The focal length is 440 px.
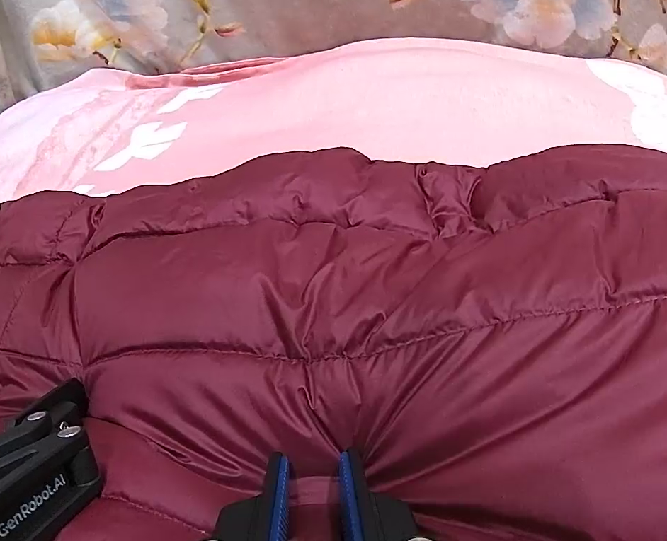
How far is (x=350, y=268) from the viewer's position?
0.479ft

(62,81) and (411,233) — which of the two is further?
(62,81)

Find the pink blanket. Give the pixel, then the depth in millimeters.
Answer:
(382,97), 421 millimeters

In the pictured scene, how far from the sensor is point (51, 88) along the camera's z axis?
653 millimetres

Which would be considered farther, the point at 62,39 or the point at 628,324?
the point at 62,39

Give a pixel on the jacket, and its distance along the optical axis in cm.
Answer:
[524, 345], 10.6 cm

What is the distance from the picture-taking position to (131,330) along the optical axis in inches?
5.88

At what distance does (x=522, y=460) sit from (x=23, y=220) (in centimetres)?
29.6

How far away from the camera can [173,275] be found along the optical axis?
0.160 m

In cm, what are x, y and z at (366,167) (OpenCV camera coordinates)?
(1.5, -4.9, 20.2)

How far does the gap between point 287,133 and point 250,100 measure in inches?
4.99

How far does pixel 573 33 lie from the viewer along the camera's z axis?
482mm

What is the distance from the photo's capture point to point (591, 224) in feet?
0.442

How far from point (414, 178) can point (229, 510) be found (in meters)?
0.157

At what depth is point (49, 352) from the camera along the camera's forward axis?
0.162m

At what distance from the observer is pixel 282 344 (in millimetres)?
133

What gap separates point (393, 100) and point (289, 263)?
0.320m

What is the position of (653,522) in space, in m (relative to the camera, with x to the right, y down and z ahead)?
(0.075, 0.052, 0.068)

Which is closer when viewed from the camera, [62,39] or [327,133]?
[327,133]
